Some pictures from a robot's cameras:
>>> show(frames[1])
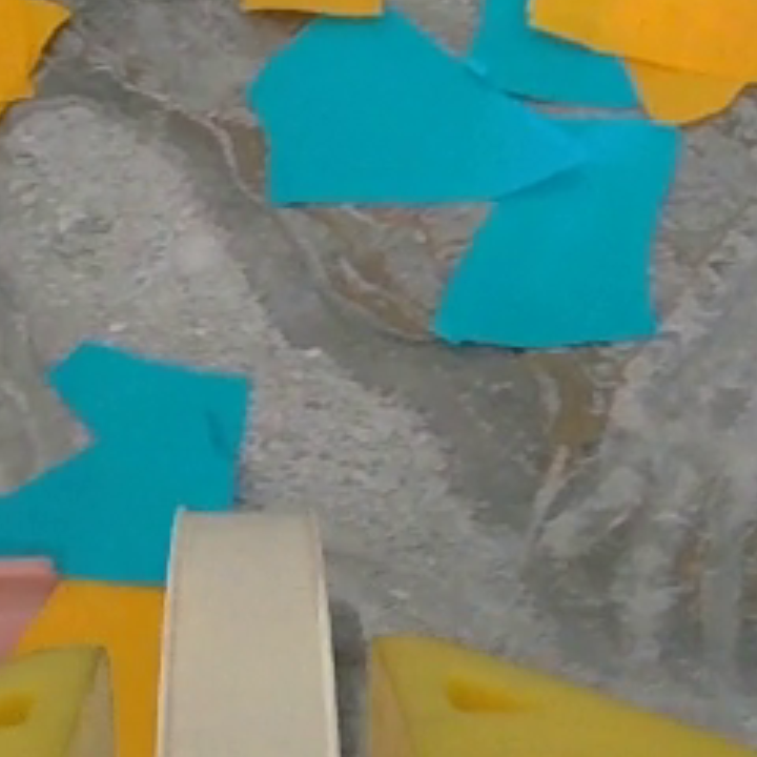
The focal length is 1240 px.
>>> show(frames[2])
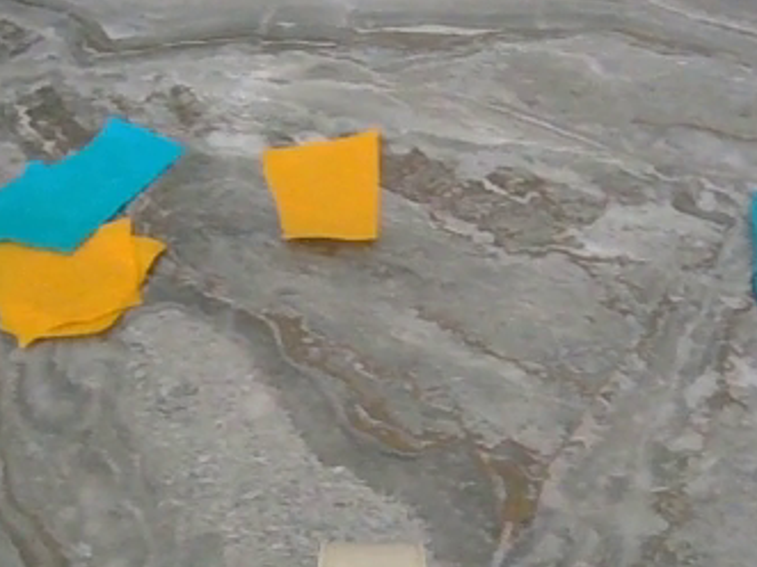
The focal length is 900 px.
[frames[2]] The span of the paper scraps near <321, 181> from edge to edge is 4.8 cm.
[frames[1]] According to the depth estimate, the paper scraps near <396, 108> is 31.7 cm from the camera.
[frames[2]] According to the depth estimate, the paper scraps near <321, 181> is 38.0 cm from the camera.
